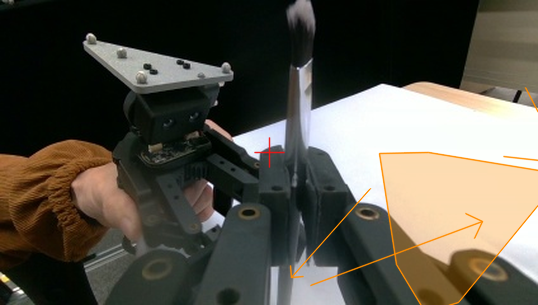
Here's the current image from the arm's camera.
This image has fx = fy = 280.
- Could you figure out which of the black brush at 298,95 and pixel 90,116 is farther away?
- Pixel 90,116.
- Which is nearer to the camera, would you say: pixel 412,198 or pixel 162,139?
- Pixel 162,139.
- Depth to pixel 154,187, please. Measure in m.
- 0.166 m.
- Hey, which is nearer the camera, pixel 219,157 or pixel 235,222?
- Pixel 235,222.
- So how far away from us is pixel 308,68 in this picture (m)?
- 0.084 m.
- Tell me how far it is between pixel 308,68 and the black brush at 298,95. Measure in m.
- 0.008 m.
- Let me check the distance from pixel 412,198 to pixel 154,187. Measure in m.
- 0.255 m.
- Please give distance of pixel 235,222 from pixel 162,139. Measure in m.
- 0.135 m.
